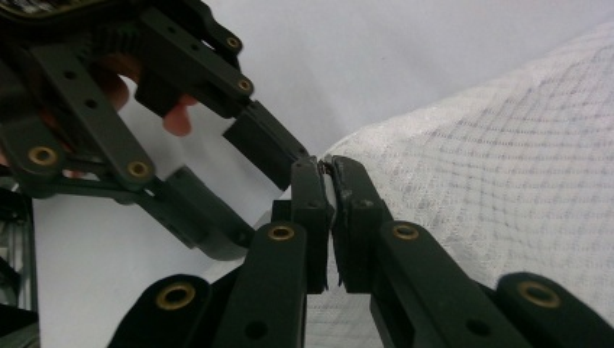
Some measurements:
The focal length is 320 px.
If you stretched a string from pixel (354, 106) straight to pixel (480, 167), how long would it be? About 7.4cm.
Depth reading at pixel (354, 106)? That's 18.4cm.
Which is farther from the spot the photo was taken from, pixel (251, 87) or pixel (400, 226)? That would be pixel (251, 87).
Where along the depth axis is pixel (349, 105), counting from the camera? Roughly 18.5cm from the viewpoint.
